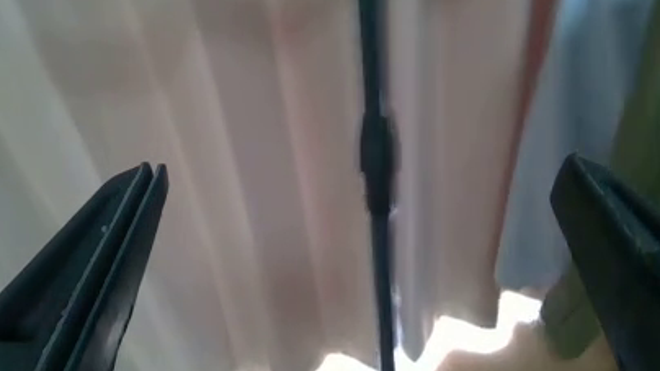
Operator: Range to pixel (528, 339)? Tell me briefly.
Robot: From the viewpoint of this photo, pixel (528, 339) is 115.0 centimeters away.
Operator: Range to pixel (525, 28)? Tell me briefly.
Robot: From the viewpoint of this photo, pixel (525, 28) is 71.6 centimeters away.
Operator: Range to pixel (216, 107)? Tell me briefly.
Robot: From the viewpoint of this photo, pixel (216, 107) is 69.0 centimeters away.
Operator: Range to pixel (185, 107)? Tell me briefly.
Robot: From the viewpoint of this photo, pixel (185, 107) is 70.4 centimeters away.
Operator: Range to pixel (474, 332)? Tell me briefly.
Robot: From the viewpoint of this photo, pixel (474, 332) is 115.1 centimeters away.
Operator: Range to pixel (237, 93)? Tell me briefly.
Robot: From the viewpoint of this photo, pixel (237, 93) is 70.1 centimeters away.
